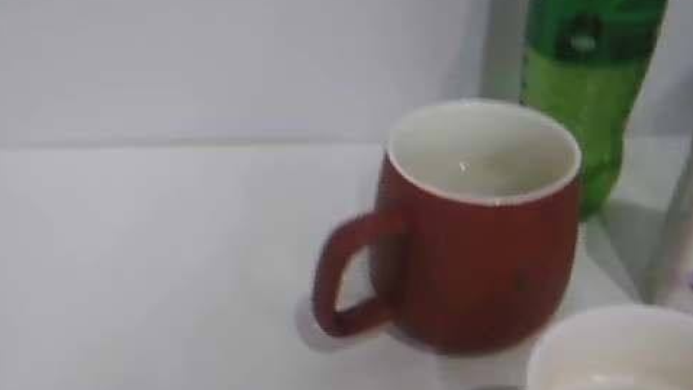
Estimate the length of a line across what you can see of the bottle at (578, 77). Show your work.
Physical span ≈ 5.4 cm
Edges: (523, 62), (635, 94)
Span in pixels = √((635 - 523)² + (94 - 62)²) = 116 px
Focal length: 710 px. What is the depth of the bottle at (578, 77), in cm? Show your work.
Depth = focal length × physical span / span in pixels = 710 × 5.4 / 116 = 33.1 cm
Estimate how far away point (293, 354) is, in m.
0.316
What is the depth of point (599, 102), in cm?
33.4
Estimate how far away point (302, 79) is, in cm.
42.2
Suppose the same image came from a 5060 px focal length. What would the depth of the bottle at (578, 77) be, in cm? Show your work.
Depth = focal length × physical span / span in pixels = 5060 × 5.4 / 116 = 235.6 cm
